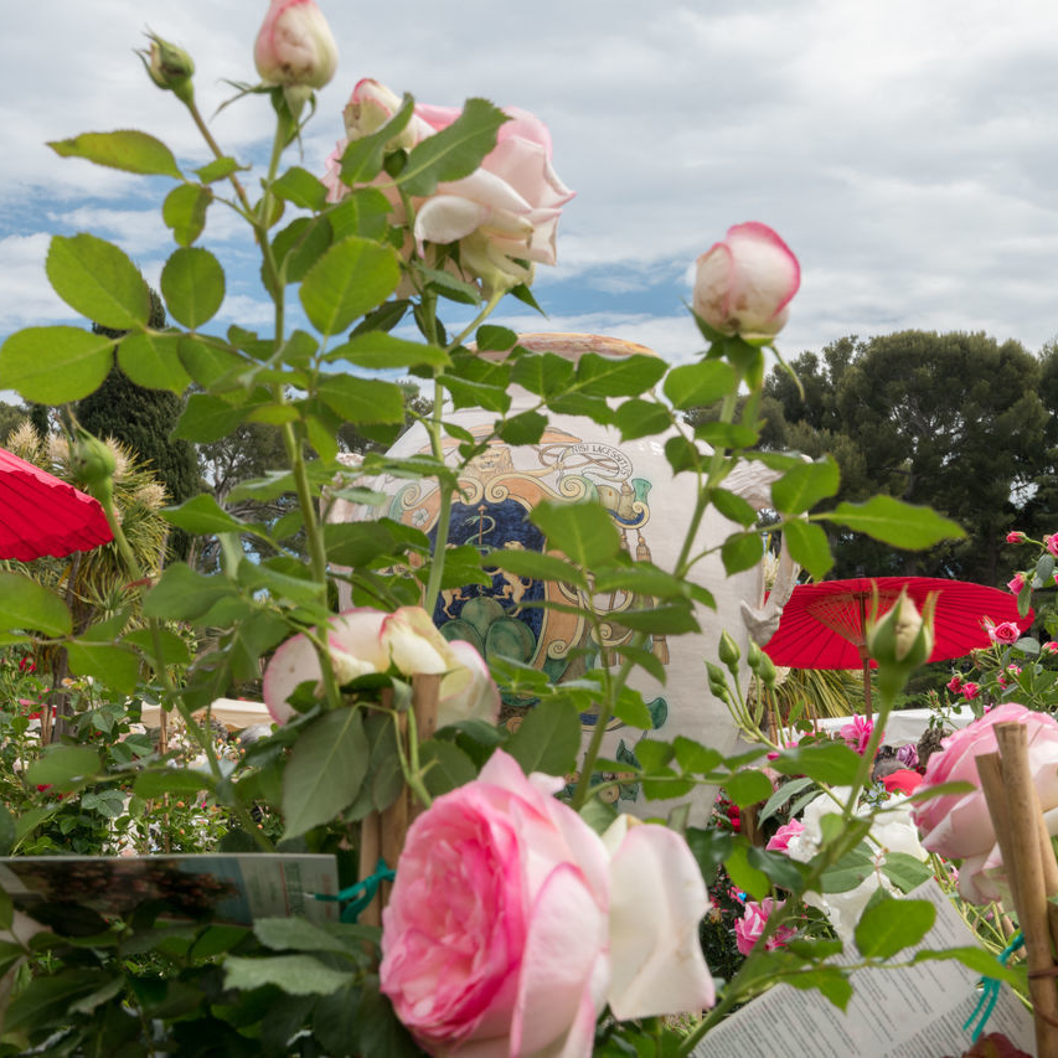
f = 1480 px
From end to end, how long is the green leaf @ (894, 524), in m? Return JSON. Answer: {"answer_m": 0.061}
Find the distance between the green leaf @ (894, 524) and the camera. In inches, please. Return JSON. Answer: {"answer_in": 23.7}
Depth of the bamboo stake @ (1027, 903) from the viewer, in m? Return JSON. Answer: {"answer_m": 0.718}
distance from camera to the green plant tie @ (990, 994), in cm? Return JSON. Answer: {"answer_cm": 74.2}
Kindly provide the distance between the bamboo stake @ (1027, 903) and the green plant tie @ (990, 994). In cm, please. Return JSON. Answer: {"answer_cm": 5.7}
